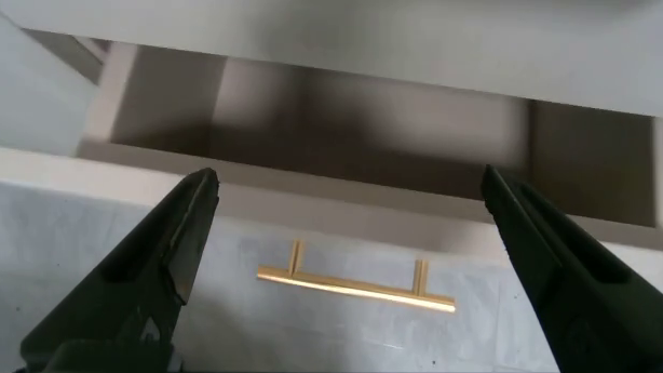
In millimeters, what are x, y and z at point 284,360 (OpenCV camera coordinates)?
(-89, 329, 661)

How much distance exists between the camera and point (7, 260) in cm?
69.9

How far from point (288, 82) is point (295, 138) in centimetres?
6.4

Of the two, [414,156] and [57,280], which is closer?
[414,156]

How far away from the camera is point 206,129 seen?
1.236 ft

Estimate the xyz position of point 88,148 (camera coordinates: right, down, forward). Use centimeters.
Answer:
(-16.5, -2.6, 23.4)

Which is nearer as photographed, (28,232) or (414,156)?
(414,156)

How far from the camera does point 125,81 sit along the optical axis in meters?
0.240

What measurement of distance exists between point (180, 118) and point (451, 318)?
596 mm

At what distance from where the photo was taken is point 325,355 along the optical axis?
66.6 cm

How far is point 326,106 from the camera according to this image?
1.261ft

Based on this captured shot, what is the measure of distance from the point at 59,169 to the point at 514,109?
15.93 inches

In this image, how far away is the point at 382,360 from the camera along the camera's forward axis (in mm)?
662

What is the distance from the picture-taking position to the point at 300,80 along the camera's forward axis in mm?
387

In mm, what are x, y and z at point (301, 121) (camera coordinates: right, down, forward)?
(-33, -71, 385)

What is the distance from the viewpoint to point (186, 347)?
66.6 cm

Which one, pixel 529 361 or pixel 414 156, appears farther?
pixel 529 361

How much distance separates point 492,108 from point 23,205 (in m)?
0.910

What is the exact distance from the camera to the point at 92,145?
234mm

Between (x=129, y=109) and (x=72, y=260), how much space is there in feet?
2.031

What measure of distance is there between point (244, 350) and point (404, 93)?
1.838ft
